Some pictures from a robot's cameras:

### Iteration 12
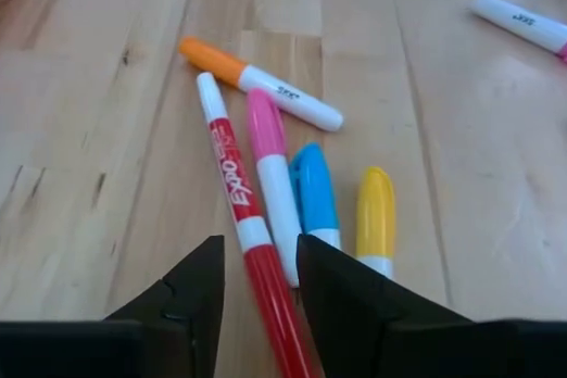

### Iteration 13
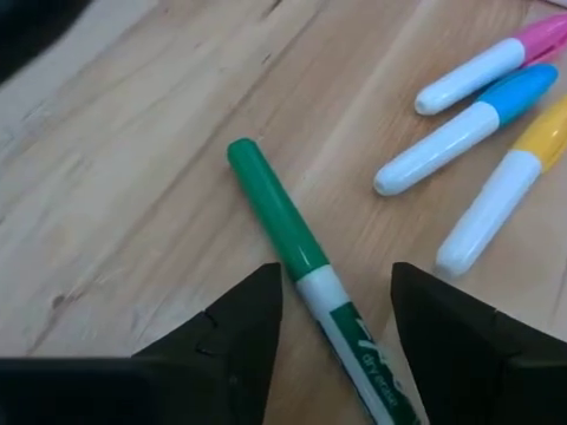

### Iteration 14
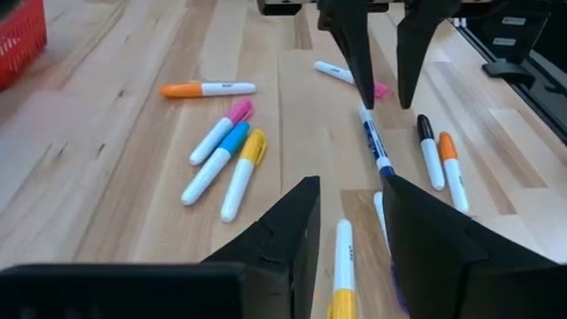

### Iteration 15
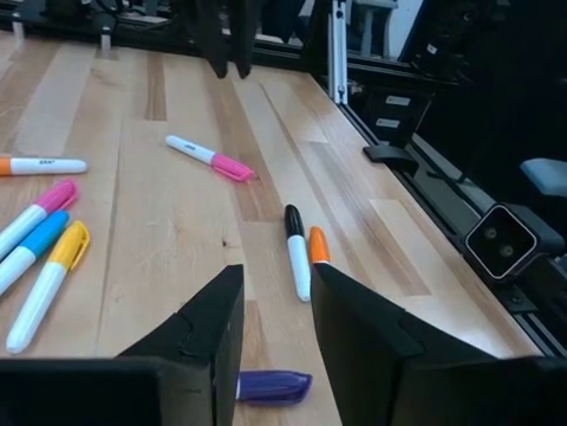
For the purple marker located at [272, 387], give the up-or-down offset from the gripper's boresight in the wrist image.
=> 8.4 cm down
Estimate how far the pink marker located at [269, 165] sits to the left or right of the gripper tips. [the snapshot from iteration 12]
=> 0.5 cm to the right
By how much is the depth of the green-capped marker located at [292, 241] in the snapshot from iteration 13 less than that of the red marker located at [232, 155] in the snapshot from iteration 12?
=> 5.0 cm
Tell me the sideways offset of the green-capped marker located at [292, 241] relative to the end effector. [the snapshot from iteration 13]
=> 1.3 cm to the left
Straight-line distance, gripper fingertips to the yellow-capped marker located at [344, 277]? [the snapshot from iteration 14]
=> 11.2 cm
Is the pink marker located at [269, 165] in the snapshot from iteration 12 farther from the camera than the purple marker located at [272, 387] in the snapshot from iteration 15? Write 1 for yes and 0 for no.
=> 0
